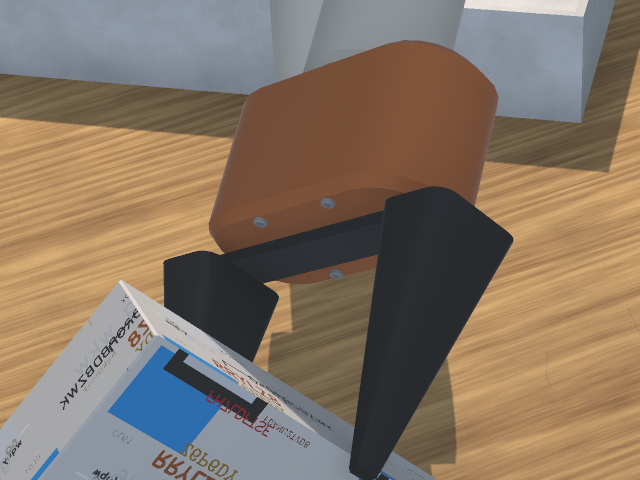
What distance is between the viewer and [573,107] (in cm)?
125.1

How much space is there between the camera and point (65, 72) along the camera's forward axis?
1.333m

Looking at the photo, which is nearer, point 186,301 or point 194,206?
point 186,301

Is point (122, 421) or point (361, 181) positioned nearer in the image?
point (122, 421)

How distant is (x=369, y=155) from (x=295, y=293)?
454mm

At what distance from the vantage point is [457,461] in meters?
1.000

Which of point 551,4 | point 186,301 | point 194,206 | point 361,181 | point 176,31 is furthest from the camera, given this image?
point 551,4

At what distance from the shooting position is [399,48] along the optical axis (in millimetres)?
695

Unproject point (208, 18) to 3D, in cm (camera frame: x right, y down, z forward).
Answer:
(-7.1, -14.1, 128.1)

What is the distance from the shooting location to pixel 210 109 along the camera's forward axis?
1.294 meters

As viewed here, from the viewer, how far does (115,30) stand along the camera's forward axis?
1.304 m

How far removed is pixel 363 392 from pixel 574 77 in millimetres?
632

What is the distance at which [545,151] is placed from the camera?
1.231m

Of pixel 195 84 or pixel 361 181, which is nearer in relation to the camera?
pixel 361 181

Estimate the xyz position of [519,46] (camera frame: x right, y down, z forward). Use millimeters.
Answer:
(123, -119, 1236)

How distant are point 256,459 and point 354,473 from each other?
0.033 meters

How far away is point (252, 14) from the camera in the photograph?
127.1 centimetres

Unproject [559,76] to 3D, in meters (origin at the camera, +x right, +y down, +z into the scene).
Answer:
(0.148, -0.101, 1.241)

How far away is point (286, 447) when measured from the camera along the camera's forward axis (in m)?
0.626

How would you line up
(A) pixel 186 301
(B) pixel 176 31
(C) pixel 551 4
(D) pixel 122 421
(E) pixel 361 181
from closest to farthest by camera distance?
(D) pixel 122 421 < (E) pixel 361 181 < (A) pixel 186 301 < (B) pixel 176 31 < (C) pixel 551 4

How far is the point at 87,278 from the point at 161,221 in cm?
6.7

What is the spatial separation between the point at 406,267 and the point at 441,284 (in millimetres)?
13

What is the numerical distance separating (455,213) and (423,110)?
0.156 ft
